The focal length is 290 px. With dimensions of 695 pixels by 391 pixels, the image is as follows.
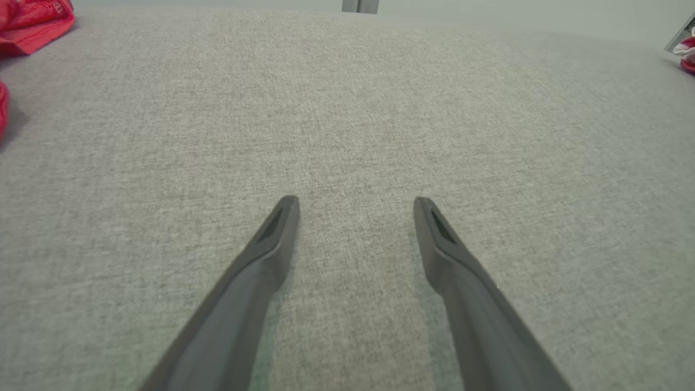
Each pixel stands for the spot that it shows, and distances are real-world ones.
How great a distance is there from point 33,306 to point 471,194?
0.527 ft

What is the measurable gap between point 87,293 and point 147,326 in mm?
23

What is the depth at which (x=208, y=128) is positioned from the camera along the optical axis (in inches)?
5.28

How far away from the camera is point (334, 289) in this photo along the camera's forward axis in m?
0.095

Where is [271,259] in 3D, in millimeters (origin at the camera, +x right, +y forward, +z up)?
(-21, 79, -18)

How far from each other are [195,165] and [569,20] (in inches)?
37.65

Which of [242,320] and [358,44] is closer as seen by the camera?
[242,320]

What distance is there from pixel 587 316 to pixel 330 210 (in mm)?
103

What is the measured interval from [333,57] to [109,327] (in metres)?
0.186

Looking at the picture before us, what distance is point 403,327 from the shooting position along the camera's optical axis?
91 mm

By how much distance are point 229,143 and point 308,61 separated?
0.092m

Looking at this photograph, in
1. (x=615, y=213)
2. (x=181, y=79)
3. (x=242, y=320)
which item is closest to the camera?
(x=242, y=320)

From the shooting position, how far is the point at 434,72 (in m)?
0.198

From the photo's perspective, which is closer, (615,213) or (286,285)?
(286,285)

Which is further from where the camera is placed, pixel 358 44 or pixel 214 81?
pixel 358 44

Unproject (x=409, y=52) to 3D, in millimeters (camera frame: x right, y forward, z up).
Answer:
(48, 216, 110)

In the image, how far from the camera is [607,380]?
0.296 feet

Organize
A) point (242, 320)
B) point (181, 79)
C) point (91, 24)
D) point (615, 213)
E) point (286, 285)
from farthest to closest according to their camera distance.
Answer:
point (91, 24) > point (181, 79) > point (615, 213) > point (286, 285) > point (242, 320)

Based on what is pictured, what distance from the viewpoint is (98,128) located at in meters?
0.126

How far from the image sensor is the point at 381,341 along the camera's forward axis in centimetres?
8.8

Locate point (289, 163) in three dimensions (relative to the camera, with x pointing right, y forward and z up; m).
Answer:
(-0.026, 0.126, 0.014)

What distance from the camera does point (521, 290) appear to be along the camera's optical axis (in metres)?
0.104

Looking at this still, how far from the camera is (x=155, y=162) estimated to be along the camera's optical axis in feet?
0.386
